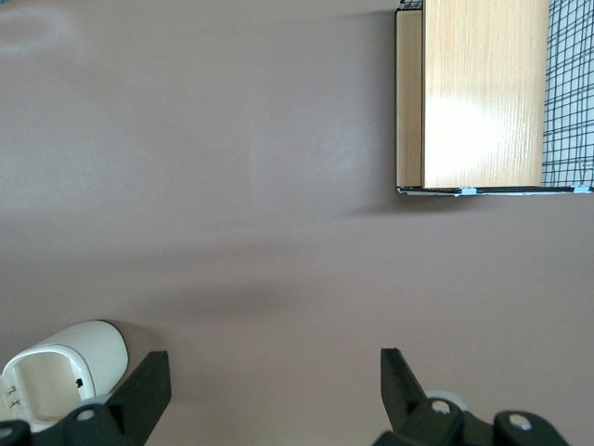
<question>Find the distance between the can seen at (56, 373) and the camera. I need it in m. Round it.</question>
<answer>0.55 metres</answer>
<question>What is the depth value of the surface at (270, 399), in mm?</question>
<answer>670 millimetres</answer>
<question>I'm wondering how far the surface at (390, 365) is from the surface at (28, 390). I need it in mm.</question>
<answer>642 millimetres</answer>
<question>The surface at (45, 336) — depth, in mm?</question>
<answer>663 millimetres</answer>
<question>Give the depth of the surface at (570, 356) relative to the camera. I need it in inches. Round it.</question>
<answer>26 inches</answer>
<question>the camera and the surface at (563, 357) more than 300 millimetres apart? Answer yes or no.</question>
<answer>yes</answer>
